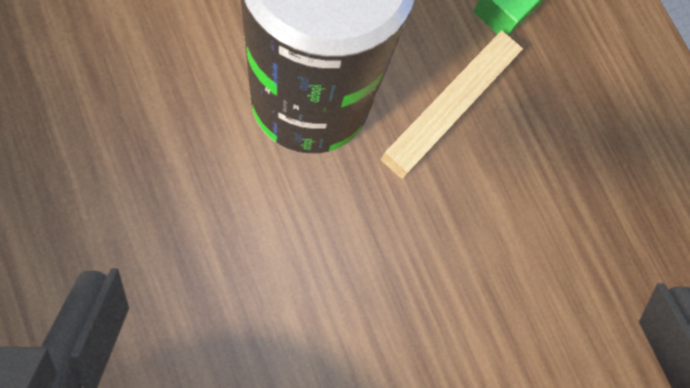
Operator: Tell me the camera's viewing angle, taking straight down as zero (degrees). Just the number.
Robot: 16
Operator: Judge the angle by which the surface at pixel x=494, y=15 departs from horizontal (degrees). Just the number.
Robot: 90
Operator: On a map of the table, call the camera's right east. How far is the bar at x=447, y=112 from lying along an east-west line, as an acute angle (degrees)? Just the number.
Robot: 48
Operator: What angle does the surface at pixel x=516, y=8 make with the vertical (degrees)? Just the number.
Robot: 90
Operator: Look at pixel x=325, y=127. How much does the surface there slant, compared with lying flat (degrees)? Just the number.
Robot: 90
